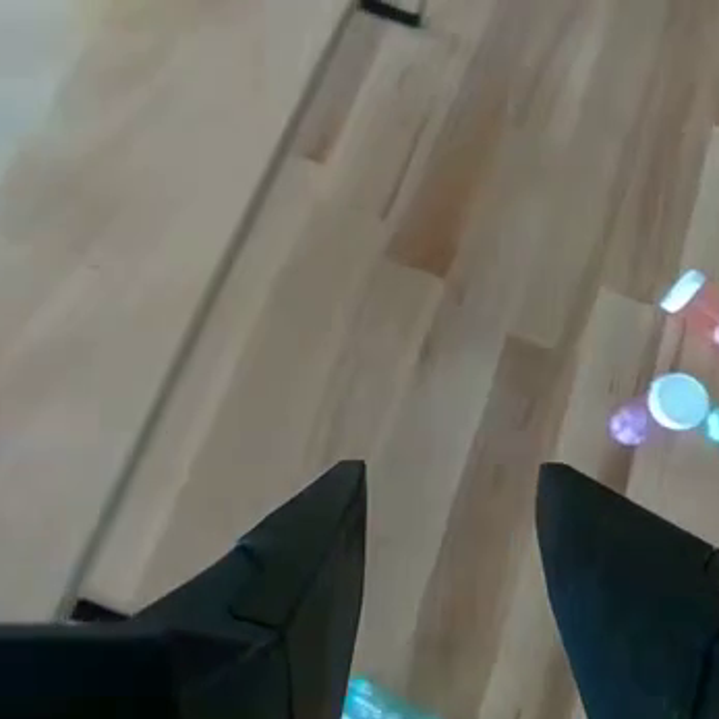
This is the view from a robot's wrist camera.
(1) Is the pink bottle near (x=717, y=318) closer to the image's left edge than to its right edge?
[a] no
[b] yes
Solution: [a]
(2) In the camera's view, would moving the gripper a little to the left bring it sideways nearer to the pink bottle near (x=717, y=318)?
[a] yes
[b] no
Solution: [b]
